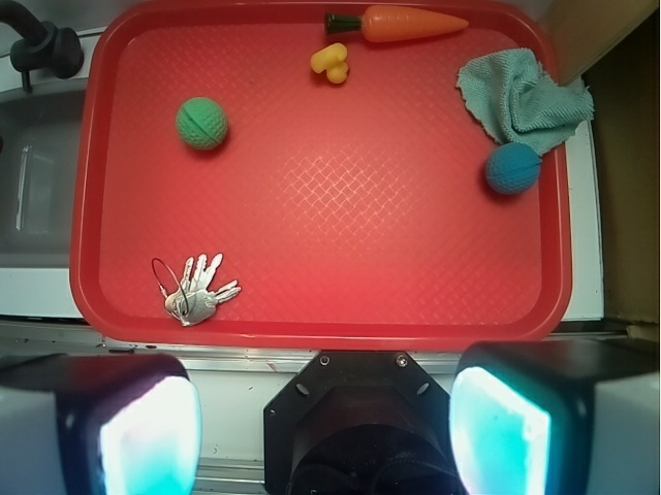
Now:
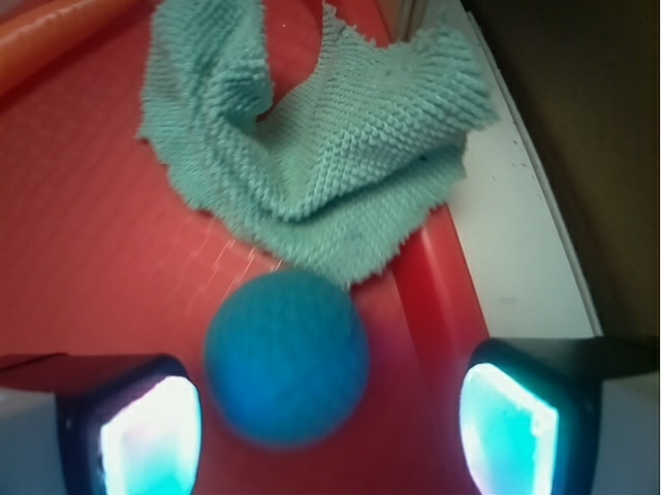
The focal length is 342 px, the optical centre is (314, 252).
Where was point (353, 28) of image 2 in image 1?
[549, 75]
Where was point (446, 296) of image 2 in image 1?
[561, 171]
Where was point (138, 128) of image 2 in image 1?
[456, 83]
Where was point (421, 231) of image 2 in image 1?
[557, 149]
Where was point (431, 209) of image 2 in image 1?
[562, 143]
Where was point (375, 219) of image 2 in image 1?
[545, 140]
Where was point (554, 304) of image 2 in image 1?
[589, 196]
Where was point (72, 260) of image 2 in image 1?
[420, 124]
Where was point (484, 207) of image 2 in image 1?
[574, 154]
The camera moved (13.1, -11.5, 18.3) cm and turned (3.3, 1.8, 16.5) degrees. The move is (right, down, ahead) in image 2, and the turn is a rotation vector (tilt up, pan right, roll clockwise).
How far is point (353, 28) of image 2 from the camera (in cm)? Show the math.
In image 1: (549, 75)
Lens distortion: too large to triangulate
Estimated depth: about 10.3 cm
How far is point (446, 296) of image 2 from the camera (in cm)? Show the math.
In image 1: (561, 171)
Lens distortion: too large to triangulate
Estimated depth: about 9.0 cm
